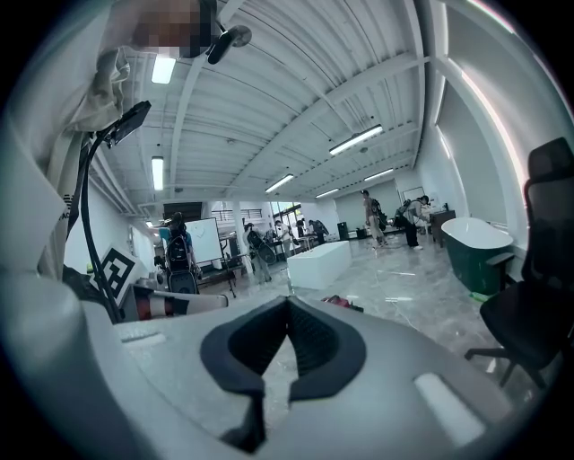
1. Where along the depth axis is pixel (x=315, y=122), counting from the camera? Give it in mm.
Maybe 2107 millimeters.
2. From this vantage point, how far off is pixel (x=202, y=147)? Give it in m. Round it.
Depth: 2.02 meters.
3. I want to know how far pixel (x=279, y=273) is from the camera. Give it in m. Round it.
About 3.69 meters from the camera.
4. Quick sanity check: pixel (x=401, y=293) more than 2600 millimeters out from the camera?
no
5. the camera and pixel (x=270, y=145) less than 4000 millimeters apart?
yes
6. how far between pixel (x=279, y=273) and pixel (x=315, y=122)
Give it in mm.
Best guess: 3689 millimeters.
